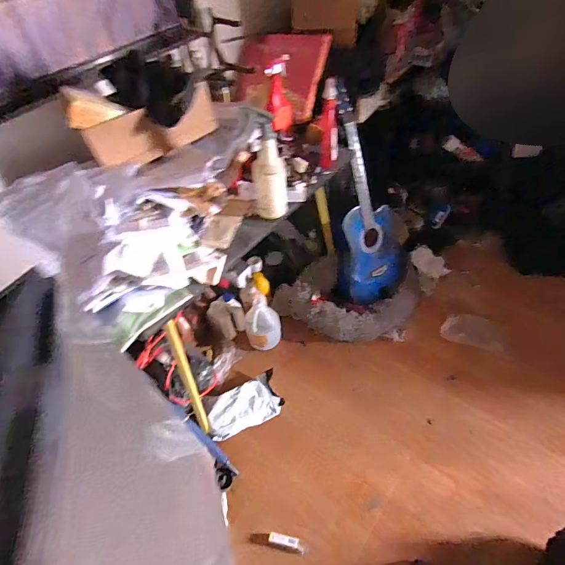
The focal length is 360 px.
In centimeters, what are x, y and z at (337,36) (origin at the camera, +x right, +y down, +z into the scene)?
(20.1, -90.1, 130.6)

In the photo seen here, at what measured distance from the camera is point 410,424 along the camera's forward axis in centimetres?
140.7

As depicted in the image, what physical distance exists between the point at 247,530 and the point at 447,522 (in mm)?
695

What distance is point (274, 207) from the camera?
39.62 inches

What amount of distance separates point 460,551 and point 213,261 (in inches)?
46.30

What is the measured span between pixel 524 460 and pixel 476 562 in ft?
1.224

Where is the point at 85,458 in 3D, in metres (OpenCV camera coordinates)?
(-0.539, 0.484, 0.980)

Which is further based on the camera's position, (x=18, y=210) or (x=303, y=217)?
(x=303, y=217)

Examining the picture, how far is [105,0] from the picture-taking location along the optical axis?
3.401 ft

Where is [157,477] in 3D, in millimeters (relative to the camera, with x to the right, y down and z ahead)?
(-378, 589, 1077)

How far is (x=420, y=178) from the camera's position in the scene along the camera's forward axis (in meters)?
1.806

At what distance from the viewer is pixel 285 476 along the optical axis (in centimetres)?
129.6

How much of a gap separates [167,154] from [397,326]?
1161 millimetres

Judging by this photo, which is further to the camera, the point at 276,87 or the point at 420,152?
the point at 420,152

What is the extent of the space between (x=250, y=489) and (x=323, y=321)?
0.700m

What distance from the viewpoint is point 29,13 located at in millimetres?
926

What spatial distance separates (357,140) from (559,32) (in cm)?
74.6

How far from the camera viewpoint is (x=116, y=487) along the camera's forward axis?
1.002 m

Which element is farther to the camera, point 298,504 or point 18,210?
point 298,504

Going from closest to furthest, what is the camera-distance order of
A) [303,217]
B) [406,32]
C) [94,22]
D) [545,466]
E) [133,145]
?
[133,145], [94,22], [545,466], [406,32], [303,217]

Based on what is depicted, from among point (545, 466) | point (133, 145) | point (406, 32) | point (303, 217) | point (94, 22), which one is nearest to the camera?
point (133, 145)

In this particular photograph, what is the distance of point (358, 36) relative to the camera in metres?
1.304

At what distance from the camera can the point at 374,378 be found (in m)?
1.485
